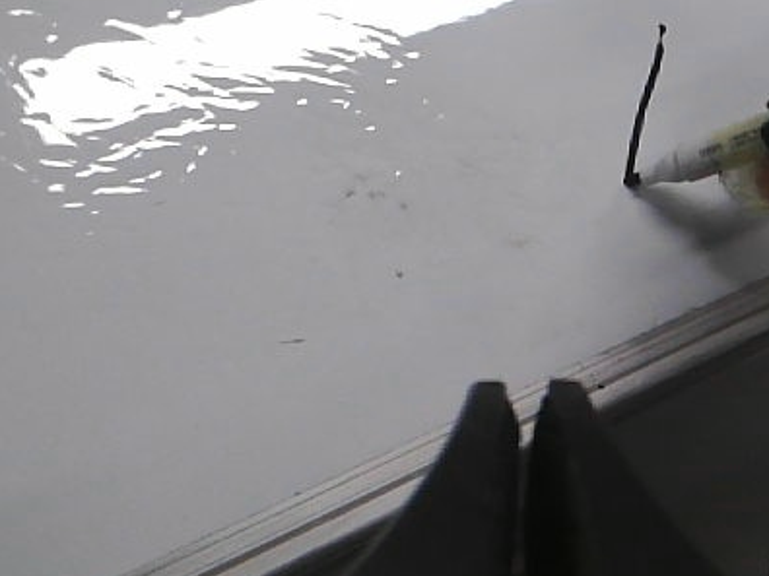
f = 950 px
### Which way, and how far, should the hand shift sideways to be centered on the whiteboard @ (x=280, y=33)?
left by 83 millimeters

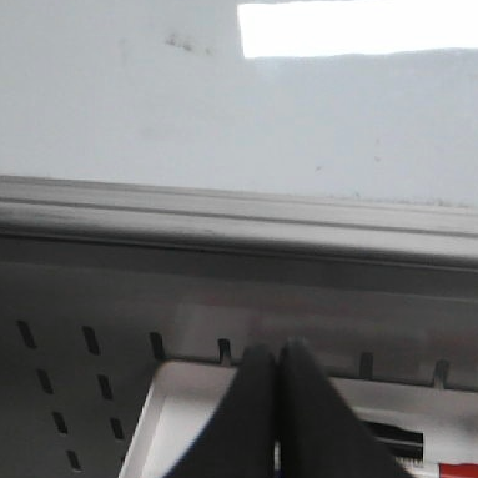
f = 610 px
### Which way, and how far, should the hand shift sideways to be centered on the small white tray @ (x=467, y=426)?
right by 106 millimeters

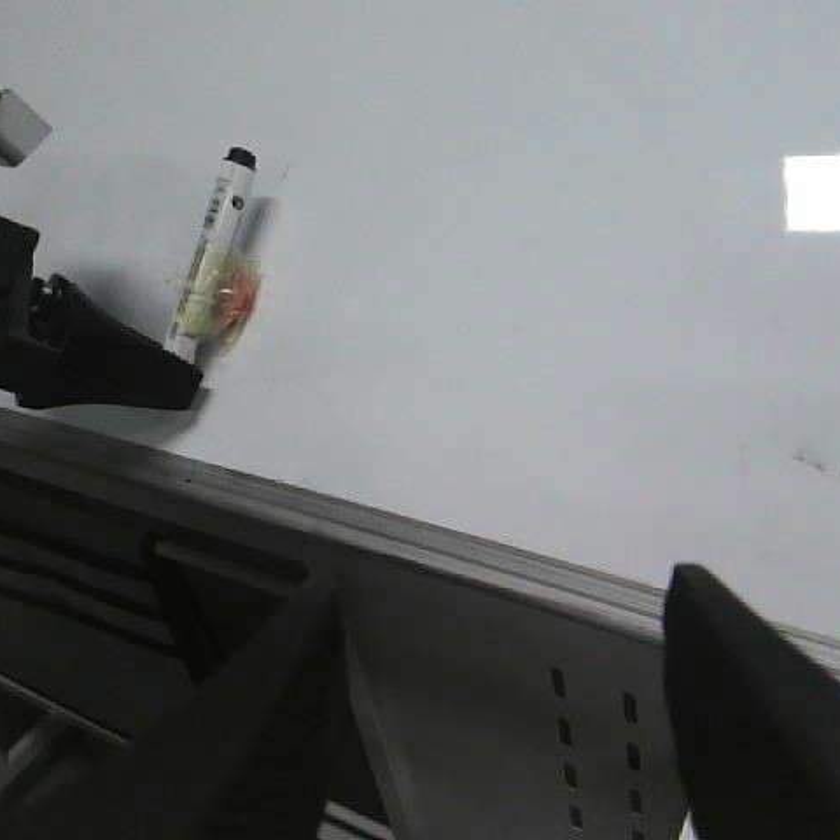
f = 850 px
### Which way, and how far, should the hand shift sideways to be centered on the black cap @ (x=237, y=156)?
left by 126 millimeters

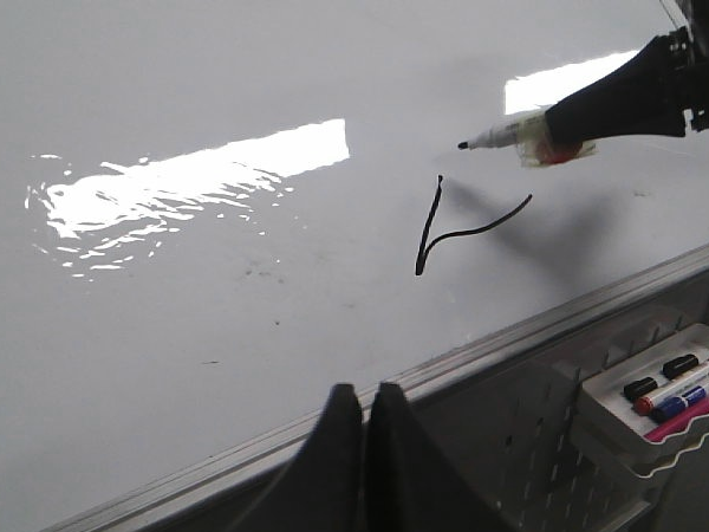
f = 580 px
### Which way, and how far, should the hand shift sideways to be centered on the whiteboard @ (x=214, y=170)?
left by 85 millimeters

